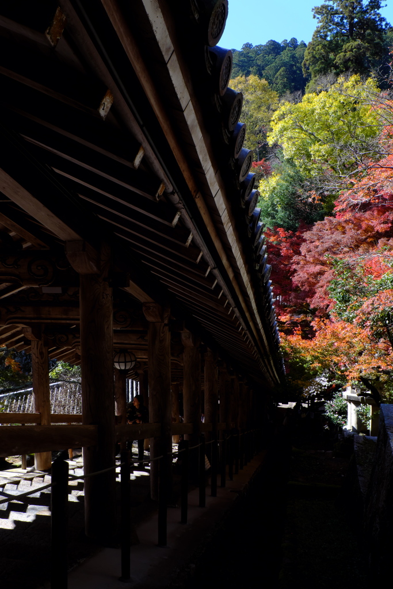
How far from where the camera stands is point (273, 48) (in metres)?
60.2

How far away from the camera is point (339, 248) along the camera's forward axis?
19484 mm

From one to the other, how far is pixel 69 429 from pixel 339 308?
11.1 meters

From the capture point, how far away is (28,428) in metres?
2.98

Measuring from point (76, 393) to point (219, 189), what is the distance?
1621 centimetres

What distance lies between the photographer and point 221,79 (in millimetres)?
1920

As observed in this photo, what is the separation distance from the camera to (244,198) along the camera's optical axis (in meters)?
2.99

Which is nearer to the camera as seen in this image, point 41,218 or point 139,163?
point 139,163

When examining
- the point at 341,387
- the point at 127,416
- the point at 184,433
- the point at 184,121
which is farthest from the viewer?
the point at 341,387

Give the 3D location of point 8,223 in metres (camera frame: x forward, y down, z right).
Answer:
(4.44, -0.64, -1.71)

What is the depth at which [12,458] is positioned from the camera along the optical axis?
433 inches

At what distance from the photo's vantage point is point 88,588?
126 inches

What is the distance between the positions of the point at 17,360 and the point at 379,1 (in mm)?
39393

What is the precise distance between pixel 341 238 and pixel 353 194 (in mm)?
1806

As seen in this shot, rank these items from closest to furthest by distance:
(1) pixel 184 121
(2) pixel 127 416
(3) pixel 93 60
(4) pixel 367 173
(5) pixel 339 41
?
1. (3) pixel 93 60
2. (1) pixel 184 121
3. (2) pixel 127 416
4. (4) pixel 367 173
5. (5) pixel 339 41

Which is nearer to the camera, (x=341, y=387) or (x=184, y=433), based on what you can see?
(x=184, y=433)

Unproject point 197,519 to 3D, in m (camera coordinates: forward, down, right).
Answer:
(5.78, 2.65, 0.01)

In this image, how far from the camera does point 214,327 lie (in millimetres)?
7336

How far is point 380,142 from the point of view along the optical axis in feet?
52.9

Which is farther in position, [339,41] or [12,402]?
[339,41]

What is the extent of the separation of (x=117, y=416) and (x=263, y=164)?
106 ft

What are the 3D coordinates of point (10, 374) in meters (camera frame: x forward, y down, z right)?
(18.70, 3.07, -7.12)

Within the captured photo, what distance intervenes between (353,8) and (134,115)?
4544 centimetres
